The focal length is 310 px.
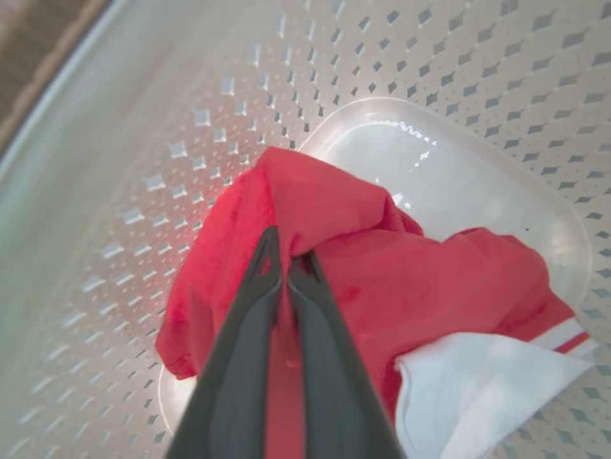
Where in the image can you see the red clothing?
(408,273)

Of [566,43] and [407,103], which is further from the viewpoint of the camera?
[407,103]

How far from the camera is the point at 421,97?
0.172m

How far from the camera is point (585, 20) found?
0.336 feet

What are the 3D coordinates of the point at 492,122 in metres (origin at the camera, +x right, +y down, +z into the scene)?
(0.097, -0.055, 0.168)

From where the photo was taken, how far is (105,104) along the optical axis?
20.9 centimetres

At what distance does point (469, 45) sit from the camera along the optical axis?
13.0 centimetres

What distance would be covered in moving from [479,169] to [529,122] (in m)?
0.045

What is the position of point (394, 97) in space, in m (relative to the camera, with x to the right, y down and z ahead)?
(0.050, -0.074, 0.177)

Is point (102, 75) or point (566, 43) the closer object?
point (566, 43)

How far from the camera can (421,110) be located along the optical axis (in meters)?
0.184

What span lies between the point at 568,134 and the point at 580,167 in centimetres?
2.2

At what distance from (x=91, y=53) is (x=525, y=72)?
0.260 meters

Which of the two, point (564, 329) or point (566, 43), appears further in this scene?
point (564, 329)

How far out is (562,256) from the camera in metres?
0.200

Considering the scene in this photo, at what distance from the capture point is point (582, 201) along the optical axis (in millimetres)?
175

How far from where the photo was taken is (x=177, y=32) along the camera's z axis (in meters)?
0.208

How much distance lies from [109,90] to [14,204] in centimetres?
11.3
